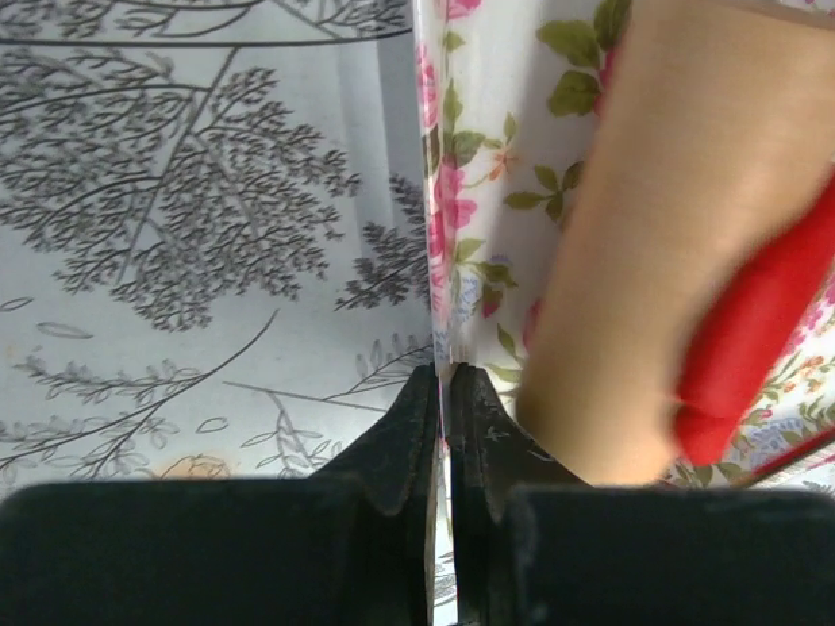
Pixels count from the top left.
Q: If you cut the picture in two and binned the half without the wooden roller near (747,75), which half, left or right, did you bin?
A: Left.
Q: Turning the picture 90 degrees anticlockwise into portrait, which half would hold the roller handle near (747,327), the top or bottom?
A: Top.
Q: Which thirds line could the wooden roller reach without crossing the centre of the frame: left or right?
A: Right.
